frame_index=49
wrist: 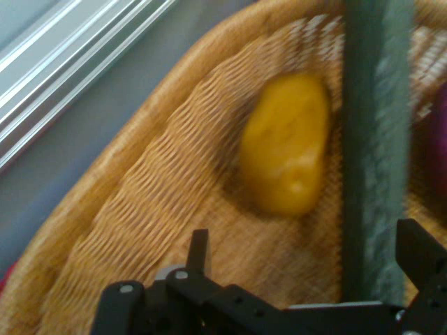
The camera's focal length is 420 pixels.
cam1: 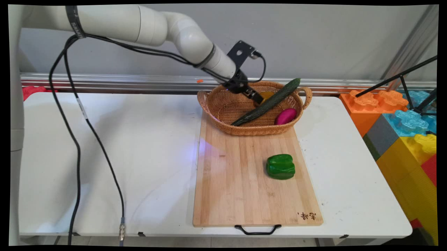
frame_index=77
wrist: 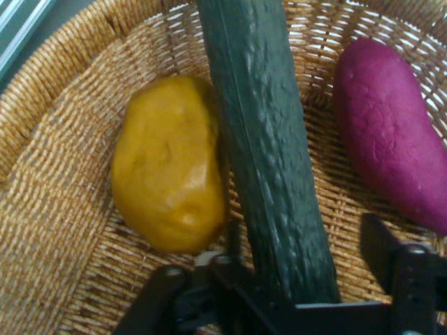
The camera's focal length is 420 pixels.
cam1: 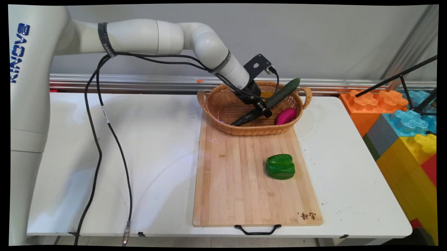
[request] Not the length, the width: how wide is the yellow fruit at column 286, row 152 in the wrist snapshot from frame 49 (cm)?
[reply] 5.0cm
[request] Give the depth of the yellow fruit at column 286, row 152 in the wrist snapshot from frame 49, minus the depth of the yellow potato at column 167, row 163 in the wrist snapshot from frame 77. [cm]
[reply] 4.5cm
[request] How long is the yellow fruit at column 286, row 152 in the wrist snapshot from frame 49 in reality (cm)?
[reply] 8.9cm
